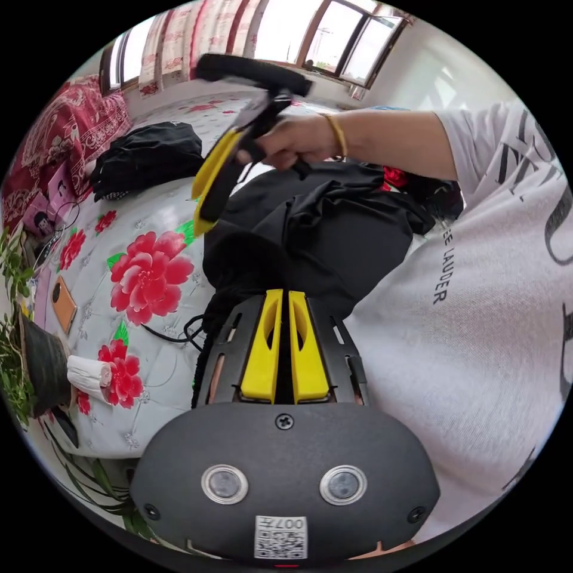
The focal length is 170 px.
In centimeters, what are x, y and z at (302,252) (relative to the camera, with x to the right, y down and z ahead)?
(2.5, -7.8, 32.7)

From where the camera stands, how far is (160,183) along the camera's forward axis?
1.095ft

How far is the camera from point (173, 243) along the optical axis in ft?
0.948

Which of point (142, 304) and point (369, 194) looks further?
point (369, 194)

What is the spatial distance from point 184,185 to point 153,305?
330mm

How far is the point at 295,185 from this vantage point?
0.408 metres

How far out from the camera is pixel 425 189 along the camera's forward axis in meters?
0.538

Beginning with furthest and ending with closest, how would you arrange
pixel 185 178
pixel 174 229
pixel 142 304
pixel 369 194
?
pixel 369 194
pixel 185 178
pixel 174 229
pixel 142 304

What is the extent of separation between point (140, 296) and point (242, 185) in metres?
0.353

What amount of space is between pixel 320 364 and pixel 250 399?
0.112ft

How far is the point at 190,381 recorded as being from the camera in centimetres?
21.8

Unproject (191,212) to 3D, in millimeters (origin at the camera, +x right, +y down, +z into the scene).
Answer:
(-225, -181, 323)

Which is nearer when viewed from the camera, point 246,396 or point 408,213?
point 246,396

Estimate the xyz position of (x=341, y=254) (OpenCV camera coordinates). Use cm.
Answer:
(11.6, -8.1, 35.7)

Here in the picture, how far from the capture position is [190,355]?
233mm

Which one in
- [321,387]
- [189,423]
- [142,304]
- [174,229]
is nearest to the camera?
[189,423]

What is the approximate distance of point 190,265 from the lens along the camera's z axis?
0.927 ft

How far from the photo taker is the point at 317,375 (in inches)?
2.65

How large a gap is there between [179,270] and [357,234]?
1.331 ft

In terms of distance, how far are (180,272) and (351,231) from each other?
393 millimetres

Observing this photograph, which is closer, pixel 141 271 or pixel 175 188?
pixel 141 271

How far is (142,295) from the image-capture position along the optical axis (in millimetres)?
243

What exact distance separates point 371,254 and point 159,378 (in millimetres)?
507
